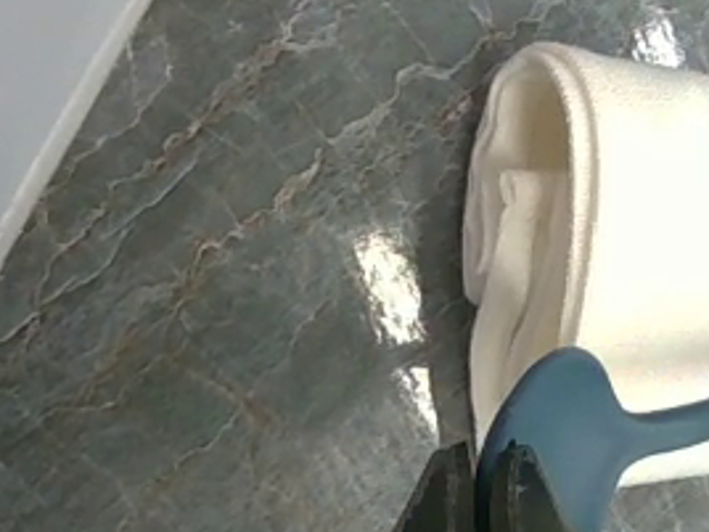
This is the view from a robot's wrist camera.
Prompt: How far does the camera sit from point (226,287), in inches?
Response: 8.2

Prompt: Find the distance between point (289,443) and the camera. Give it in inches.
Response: 8.4

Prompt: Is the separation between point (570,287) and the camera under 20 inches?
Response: yes

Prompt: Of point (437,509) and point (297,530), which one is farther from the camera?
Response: point (297,530)

